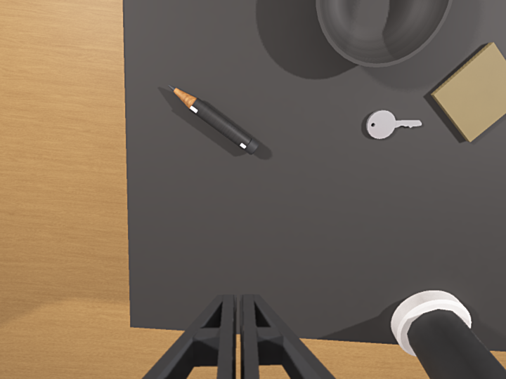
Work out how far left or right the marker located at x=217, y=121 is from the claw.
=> left: 20 millimetres
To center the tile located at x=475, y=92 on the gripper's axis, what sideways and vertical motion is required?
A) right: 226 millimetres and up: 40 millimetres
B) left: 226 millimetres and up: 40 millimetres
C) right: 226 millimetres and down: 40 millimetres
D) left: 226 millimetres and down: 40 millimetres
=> A)
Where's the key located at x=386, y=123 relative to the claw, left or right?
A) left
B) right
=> B)
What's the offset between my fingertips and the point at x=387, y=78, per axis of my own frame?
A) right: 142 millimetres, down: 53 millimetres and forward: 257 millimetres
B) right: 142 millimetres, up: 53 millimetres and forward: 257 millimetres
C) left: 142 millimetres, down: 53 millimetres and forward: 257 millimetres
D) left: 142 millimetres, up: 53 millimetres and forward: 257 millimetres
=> B)
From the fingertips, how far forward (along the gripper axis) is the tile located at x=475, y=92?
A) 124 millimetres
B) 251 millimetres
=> B)
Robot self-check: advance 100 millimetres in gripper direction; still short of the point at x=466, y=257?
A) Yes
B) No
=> A)
